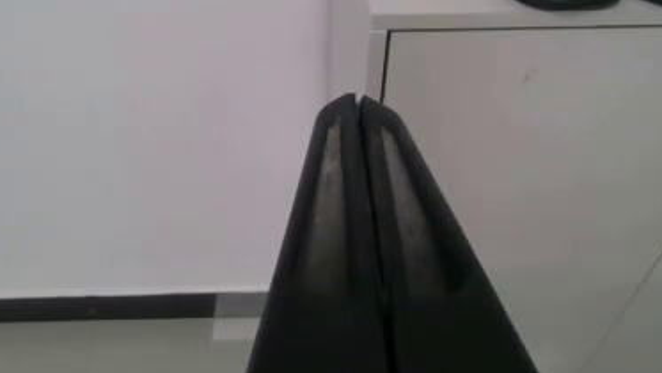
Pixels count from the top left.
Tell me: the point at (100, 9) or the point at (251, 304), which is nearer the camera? The point at (100, 9)
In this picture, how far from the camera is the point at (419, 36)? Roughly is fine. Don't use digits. Thirty-three centimetres
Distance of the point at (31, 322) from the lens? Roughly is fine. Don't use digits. One hundred six centimetres
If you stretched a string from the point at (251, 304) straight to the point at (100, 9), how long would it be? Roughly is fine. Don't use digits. Sixty-one centimetres
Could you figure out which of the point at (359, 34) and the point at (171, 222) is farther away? The point at (171, 222)
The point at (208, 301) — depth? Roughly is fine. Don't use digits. One hundred seven centimetres
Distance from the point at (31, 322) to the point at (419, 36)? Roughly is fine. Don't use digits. One hundred one centimetres
